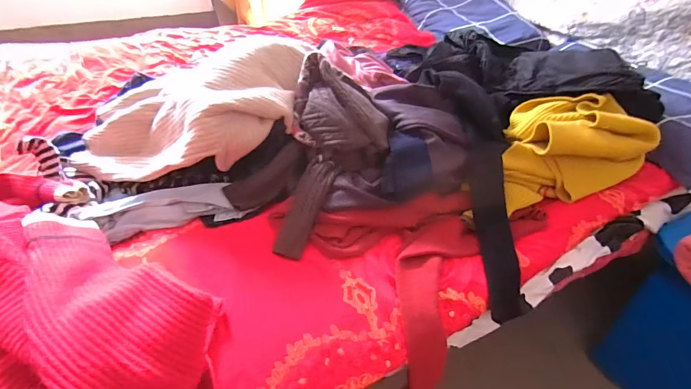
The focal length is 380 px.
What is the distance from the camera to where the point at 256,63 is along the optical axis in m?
0.765

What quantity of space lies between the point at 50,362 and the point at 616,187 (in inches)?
37.45

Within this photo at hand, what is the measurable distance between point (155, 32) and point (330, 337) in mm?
1212

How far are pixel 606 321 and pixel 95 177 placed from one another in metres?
1.248

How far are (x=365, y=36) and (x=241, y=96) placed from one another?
2.827 ft

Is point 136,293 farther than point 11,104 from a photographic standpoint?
No

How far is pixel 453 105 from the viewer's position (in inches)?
30.61

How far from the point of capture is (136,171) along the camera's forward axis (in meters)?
0.743

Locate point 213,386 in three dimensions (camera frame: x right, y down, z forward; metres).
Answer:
(-0.155, 0.226, 0.449)

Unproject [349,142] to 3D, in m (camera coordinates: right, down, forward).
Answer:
(0.008, -0.097, 0.712)

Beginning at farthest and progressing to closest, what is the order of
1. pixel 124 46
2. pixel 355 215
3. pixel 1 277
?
pixel 124 46, pixel 355 215, pixel 1 277

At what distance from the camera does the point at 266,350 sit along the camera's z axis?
0.514 meters

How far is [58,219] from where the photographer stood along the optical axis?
2.062ft

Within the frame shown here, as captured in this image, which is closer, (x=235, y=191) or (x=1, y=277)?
(x=1, y=277)

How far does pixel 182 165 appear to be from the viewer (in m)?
0.685

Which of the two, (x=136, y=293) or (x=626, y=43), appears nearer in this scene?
(x=136, y=293)

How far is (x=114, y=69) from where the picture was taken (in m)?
1.124

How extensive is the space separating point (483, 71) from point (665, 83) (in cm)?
48.4

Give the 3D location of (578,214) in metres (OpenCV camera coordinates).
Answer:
(0.439, 0.038, 0.716)

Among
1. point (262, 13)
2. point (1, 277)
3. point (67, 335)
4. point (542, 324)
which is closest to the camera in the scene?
point (67, 335)

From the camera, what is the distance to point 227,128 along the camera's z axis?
68.7 centimetres

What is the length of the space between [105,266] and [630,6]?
144.1cm

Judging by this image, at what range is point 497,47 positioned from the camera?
1.037m
